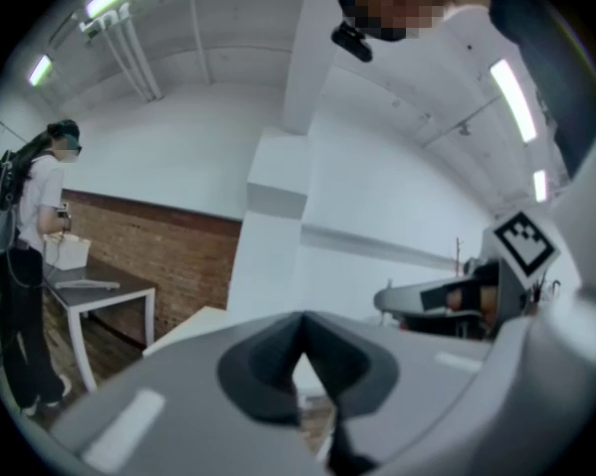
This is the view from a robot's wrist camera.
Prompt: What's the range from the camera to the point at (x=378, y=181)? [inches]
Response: roughly 54.7 inches

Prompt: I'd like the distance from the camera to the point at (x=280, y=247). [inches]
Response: roughly 40.7 inches

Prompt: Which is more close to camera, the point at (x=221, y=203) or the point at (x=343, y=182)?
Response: the point at (x=221, y=203)

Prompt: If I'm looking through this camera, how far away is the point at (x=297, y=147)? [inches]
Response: roughly 40.4 inches

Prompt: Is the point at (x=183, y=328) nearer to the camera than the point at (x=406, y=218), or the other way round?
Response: the point at (x=183, y=328)

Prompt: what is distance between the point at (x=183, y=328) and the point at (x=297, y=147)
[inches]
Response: roughly 52.0 inches

